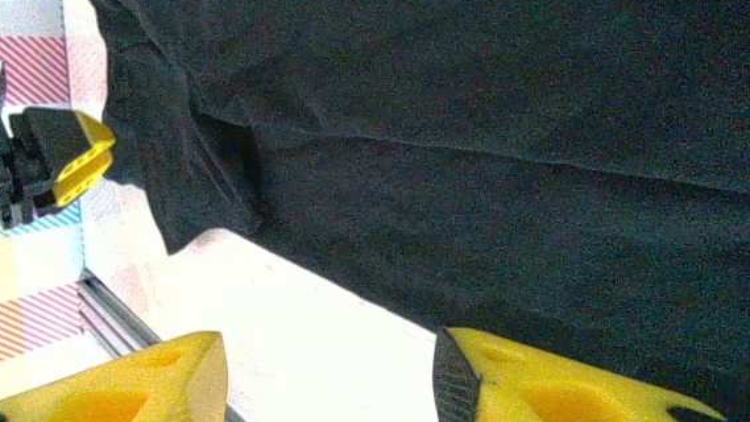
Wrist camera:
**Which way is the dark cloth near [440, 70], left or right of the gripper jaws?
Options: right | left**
right

